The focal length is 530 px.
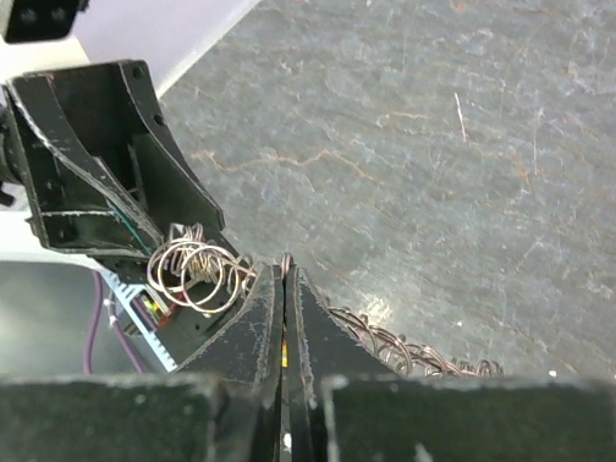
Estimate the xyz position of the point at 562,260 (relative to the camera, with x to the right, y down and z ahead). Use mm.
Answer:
(264, 31, 554)

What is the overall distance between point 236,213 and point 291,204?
0.075m

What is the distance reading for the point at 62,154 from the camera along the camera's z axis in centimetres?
27.4

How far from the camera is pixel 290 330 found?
0.100 metres

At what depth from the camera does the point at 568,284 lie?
0.546 metres

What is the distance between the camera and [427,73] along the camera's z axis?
67.6 centimetres

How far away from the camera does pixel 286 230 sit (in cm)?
65.7

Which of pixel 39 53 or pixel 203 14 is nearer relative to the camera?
pixel 39 53

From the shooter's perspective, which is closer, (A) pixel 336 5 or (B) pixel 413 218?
(B) pixel 413 218

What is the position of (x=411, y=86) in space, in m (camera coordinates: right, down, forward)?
(0.132, -0.187, 0.677)

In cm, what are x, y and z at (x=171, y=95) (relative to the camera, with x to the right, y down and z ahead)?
(-20.7, -20.5, 78.7)

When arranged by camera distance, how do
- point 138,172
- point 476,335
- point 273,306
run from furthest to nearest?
point 476,335 → point 138,172 → point 273,306

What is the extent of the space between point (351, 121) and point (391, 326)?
0.270 meters

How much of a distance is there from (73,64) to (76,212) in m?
0.092

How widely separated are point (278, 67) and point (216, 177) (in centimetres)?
18.4

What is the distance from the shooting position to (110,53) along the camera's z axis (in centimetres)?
76.4

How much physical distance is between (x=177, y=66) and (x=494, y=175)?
19.59 inches

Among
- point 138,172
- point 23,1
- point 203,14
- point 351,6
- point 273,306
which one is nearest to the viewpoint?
point 273,306

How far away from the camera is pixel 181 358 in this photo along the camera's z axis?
63.3 cm

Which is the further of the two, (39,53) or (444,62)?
(444,62)

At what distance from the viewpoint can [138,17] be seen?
75.7 centimetres

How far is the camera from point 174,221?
1.091ft
